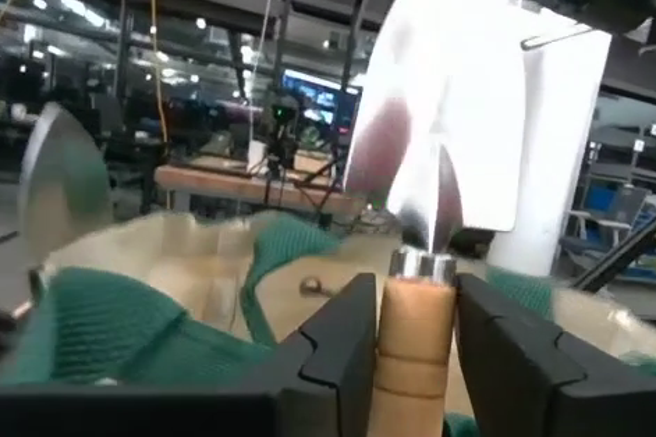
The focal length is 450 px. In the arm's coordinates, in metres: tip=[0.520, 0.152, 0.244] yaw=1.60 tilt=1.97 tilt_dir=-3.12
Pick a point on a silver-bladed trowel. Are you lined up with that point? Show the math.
Silver-bladed trowel: at (433, 164)
Going straight down, the gripper lands at: (417, 296)
Gap right in the picture ≈ 0.004 m
Gap up in the picture ≈ -0.007 m (measured in the arm's xy plane; from this camera angle, the point appears above the landing spot)
Picture right, in the arm's axes = (cos(yaw), sin(yaw)) = (cos(1.60), sin(1.60)) = (-0.029, 1.000)
Picture up, in the arm's axes = (-sin(yaw), cos(yaw)) = (-1.000, -0.029)
Move = gap right · picture right + gap up · picture up = 0.004 · (-0.029, 1.000) + (-0.007) · (-1.000, -0.029) = (0.007, 0.004) m
New position = tip + move = (0.520, 0.152) + (0.007, 0.004) = (0.527, 0.156) m
Length of the move = √(0.007² + 0.004²) = 0.008 m
Lined up (within 0.02 m)? 0.008 < 0.02, so yes
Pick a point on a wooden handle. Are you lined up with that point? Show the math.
Wooden handle: at (418, 299)
Going straight down, the gripper lands at: (417, 296)
Gap right in the picture ≈ -0.001 m
Gap up in the picture ≈ -0.013 m
Picture right, in the arm's axes = (cos(yaw), sin(yaw)) = (cos(1.60), sin(1.60)) = (-0.029, 1.000)
Picture up, in the arm's axes = (-sin(yaw), cos(yaw)) = (-1.000, -0.029)
Move = gap right · picture right + gap up · picture up = -0.001 · (-0.029, 1.000) + (-0.013) · (-1.000, -0.029) = (0.013, -0.001) m
New position = tip + move = (0.520, 0.152) + (0.013, -0.001) = (0.533, 0.151) m
Length of the move = √(0.013² + (-0.001)²) = 0.013 m
Lined up (within 0.02 m)? 0.013 < 0.02, so yes
